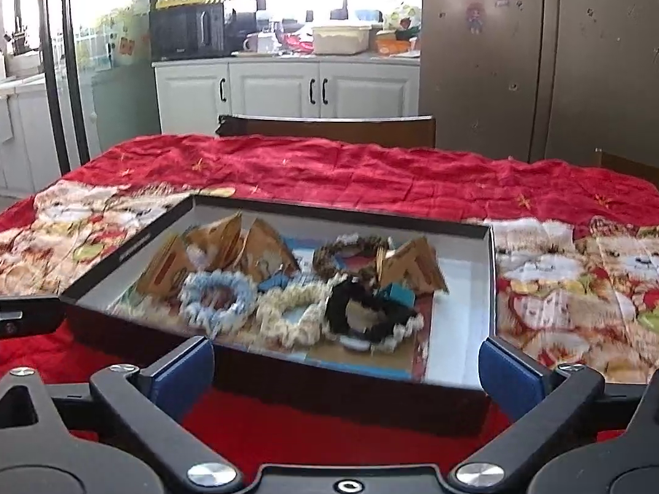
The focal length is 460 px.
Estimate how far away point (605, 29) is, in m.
1.194
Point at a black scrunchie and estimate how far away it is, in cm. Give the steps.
Location: (349, 290)
Edge pixels: (330, 298), (393, 332)
Size in pixels = sqrt((393 - 330)^2 + (332 - 298)^2) = 72 px
Physical size: about 5.0 cm
Depth = focal length * physical size / size in pixels = 460 * 5.0 / 72 = 31.9 cm
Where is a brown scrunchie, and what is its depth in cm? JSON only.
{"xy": [366, 246], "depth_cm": 41.8}
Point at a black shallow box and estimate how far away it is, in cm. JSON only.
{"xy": [448, 405], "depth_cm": 23.8}
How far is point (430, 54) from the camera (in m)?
1.402
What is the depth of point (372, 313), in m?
0.324
